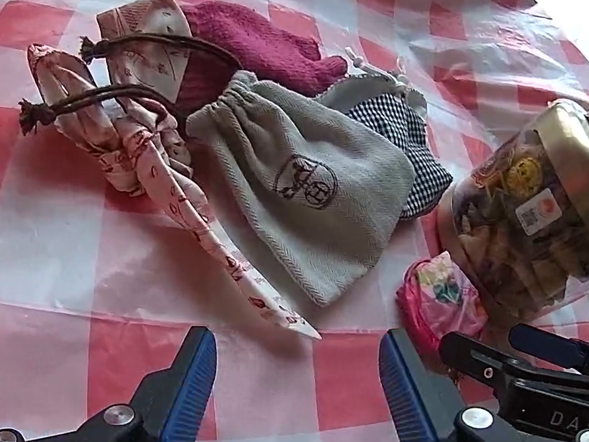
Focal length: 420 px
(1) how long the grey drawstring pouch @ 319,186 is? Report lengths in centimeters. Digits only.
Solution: 12.5
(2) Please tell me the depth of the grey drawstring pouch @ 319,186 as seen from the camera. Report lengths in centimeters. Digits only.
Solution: 21.9
